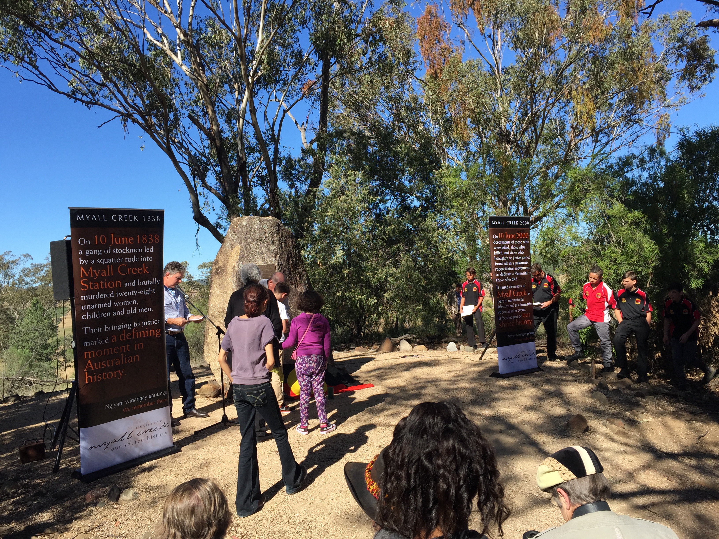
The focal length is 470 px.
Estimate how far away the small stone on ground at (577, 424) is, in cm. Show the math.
Edge pixels: (565, 424), (587, 424)
Actual size ~ 25.0 cm
Size in pixels = 587 - 565 = 22 px
Depth = focal length * actual size / size in pixels = 470 * 25.0 / 22 = 534.1 cm
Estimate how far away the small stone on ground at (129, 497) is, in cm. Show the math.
Edge pixels: (117, 501), (139, 495)
Actual size ~ 20.1 cm
Size in pixels = sqrt((139 - 117)**2 + (501 - 495)**2) = 23 px
Depth = focal length * actual size / size in pixels = 470 * 20.1 / 23 = 410.7 cm
